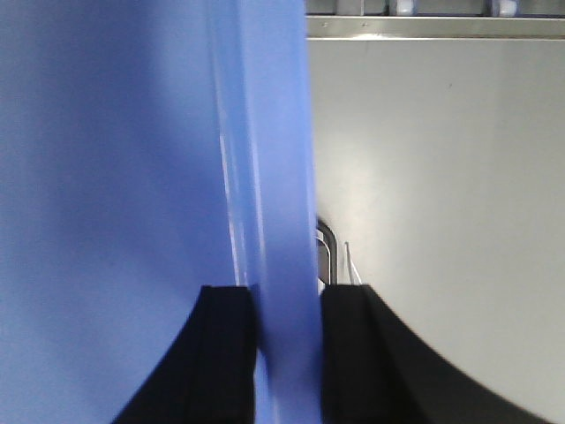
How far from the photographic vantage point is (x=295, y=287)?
10.2 centimetres

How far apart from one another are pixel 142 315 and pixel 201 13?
116 millimetres

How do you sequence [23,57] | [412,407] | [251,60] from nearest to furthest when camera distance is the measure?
[412,407] → [251,60] → [23,57]

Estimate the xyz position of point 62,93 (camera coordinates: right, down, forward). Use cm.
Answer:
(-7.5, -3.6, 15.1)

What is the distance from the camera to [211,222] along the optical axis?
0.16m

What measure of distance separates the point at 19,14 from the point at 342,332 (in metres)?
0.14

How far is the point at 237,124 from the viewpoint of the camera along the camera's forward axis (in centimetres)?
15.2

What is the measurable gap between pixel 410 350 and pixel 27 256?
5.54 inches

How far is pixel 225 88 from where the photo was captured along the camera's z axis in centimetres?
16.3

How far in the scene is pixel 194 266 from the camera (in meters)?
0.16

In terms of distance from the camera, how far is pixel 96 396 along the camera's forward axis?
6.80 inches

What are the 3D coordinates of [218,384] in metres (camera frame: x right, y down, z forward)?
(-0.011, 0.032, 0.076)

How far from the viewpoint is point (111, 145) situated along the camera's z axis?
15.4 cm

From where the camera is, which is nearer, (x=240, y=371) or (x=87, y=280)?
(x=240, y=371)

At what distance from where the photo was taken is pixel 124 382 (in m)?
0.17

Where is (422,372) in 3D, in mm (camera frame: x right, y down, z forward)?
(24, 30, 74)

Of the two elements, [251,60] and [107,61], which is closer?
[251,60]

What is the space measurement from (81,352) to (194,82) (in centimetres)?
11.1

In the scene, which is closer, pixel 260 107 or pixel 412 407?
pixel 412 407

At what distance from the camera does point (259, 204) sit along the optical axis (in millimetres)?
101

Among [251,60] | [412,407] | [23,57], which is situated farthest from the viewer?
[23,57]

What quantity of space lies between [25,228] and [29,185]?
1.6cm

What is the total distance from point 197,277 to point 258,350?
66mm
